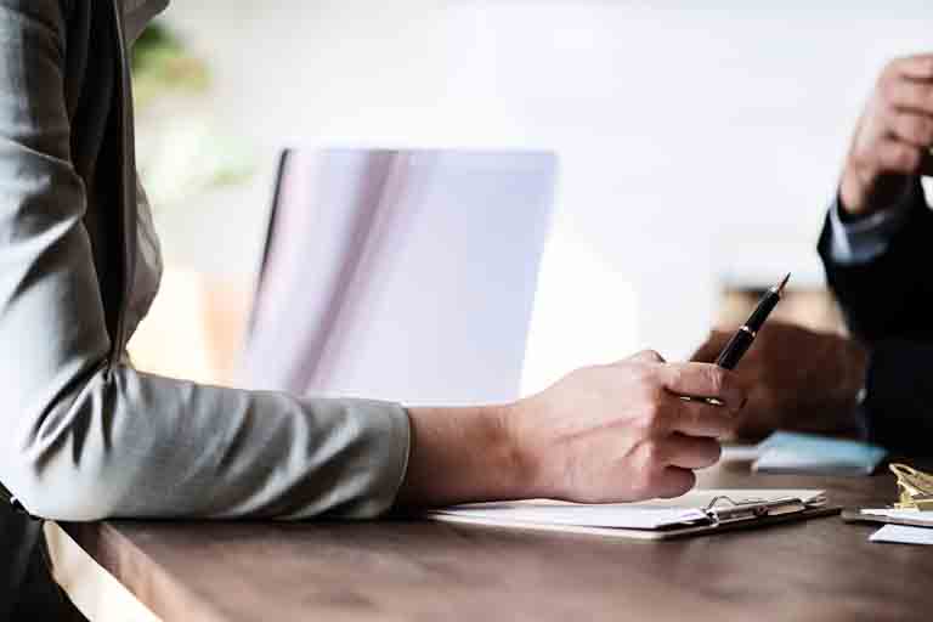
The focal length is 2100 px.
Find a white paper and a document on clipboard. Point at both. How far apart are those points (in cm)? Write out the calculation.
White paper: pixel (621, 512), depth ~ 101.9 cm
Document on clipboard: pixel (649, 512), depth ~ 101.8 cm
Gap in the image plane ~ 1.3 cm
Depth gap = 101.9 - 101.8 = 0.1 cm
Straight-line distance = sqrt(gap in the image plane**2 + depth gap**2) = sqrt(1.3**2 + 0.1**2) = 1.3 cm
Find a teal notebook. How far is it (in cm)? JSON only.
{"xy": [816, 456], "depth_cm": 130.0}
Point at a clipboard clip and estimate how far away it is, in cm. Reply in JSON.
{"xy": [751, 508], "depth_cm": 103.0}
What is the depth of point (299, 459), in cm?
98.1
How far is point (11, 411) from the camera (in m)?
0.961
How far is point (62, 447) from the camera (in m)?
0.954
